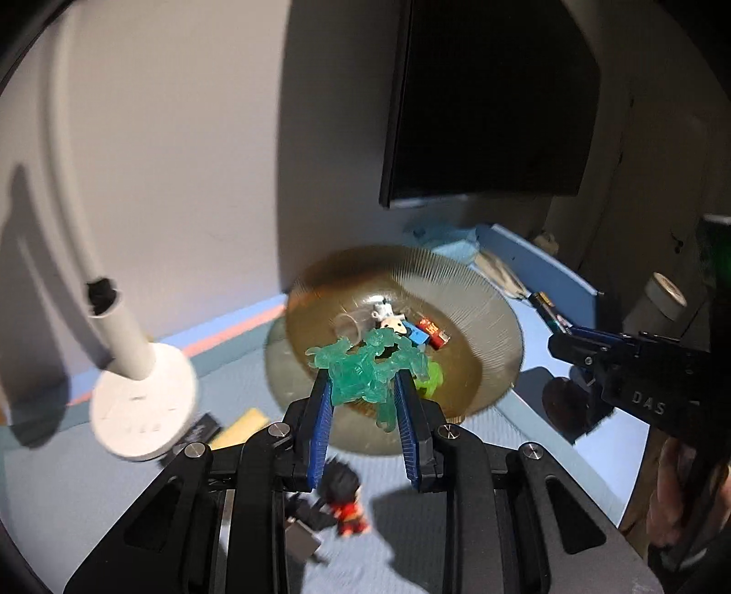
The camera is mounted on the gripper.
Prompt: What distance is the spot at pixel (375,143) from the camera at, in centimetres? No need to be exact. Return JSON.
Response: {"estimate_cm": 35}

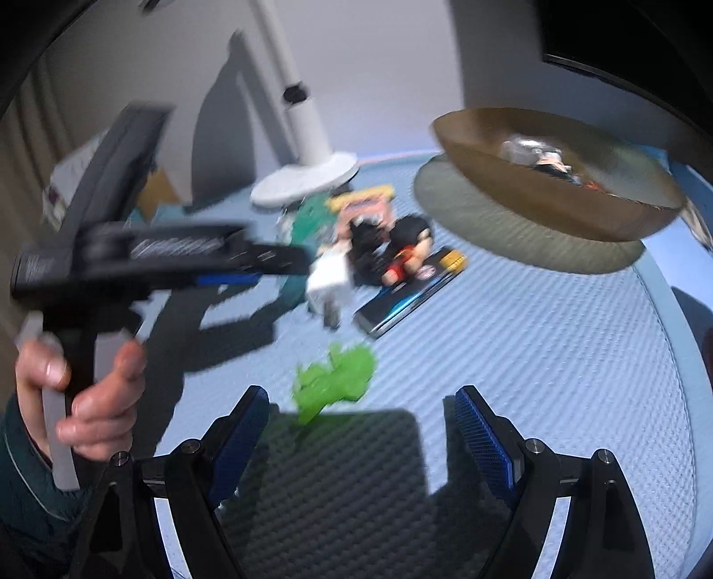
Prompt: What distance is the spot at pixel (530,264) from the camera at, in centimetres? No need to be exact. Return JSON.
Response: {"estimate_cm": 17}

